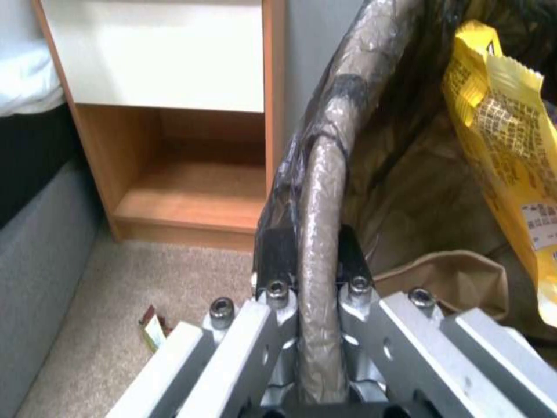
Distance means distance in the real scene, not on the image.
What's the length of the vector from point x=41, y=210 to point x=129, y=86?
236 millimetres
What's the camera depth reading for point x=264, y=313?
89 millimetres
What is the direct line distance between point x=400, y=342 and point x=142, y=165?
796 millimetres
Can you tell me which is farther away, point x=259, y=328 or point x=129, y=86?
Point x=129, y=86
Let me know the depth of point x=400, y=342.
80 millimetres
